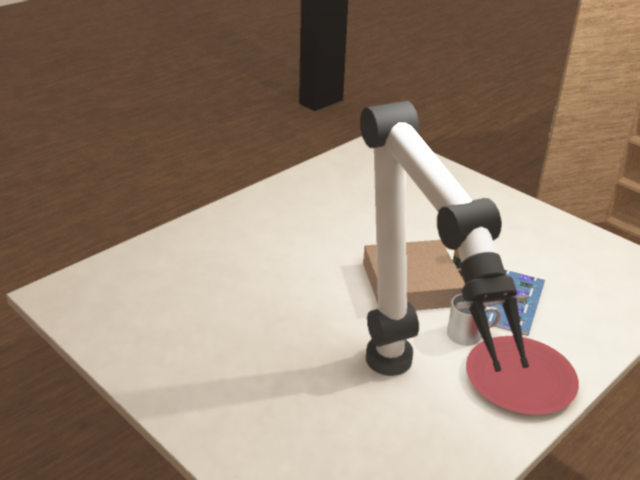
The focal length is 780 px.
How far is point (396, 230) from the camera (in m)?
1.471
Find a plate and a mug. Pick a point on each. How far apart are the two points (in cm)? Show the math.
Plate: pixel (523, 385), depth ≈ 158.4 cm
Mug: pixel (465, 325), depth ≈ 165.3 cm
Difference across the image ≈ 15.6 cm
Depth difference = 165.3 - 158.4 = 6.9 cm
Distance = √(difference across the image² + depth difference²) = √(15.6² + 6.9²) = 17.1 cm
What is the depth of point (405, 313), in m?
1.556
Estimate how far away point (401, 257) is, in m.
1.498
